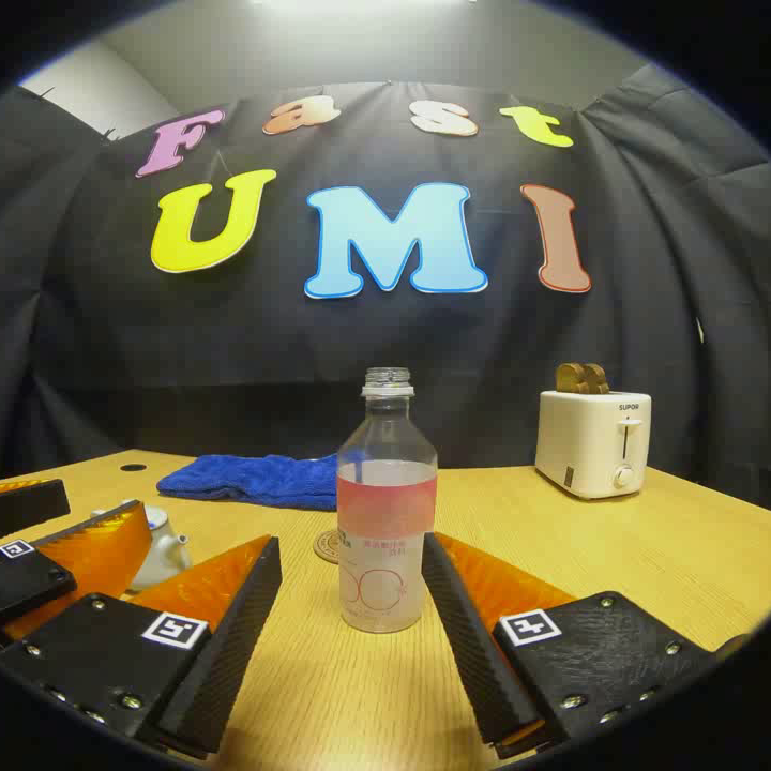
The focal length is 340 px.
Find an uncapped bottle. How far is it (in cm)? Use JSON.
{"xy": [387, 513], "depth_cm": 16.1}
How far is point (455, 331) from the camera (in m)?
0.60
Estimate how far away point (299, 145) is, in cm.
61.6
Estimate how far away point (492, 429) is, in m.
0.61
